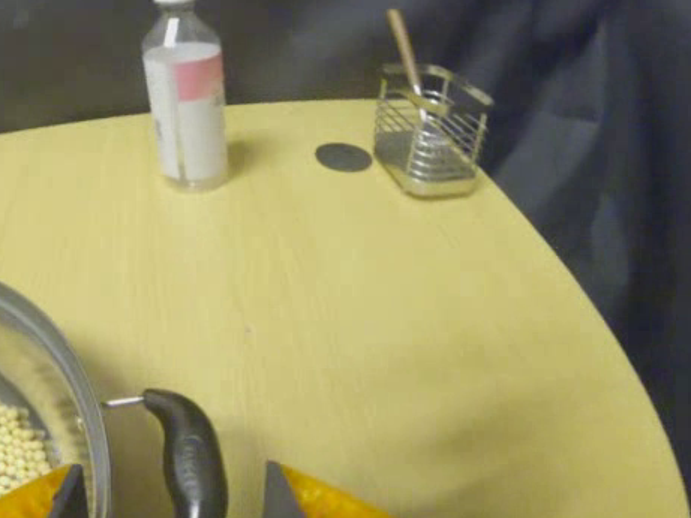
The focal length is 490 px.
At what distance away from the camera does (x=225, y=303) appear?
30.0 cm

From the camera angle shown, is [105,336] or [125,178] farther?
[125,178]

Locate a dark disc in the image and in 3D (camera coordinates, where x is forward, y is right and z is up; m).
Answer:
(342,156), at (0.457, 0.001, 0.111)

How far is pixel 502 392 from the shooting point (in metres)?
0.276

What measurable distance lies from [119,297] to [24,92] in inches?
13.26

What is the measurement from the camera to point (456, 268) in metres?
0.356

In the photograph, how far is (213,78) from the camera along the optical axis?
1.082 feet

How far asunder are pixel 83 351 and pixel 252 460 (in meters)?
0.128

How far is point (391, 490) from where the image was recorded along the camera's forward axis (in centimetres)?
22.1

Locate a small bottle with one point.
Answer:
(182, 89)

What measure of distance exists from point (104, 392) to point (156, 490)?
7.3 centimetres

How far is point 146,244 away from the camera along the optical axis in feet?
1.085

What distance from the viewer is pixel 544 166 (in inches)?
27.70

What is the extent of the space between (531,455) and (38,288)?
344 millimetres

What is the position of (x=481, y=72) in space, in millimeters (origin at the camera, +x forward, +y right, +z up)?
(573, 198, 267)

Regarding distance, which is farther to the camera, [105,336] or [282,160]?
[282,160]

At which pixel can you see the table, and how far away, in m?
(412, 351), 0.293 m

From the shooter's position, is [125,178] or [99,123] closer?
[125,178]

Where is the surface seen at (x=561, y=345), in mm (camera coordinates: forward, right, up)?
(308, 156, -63)

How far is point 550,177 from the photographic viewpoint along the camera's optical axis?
71.3 centimetres

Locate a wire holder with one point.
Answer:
[430,128]
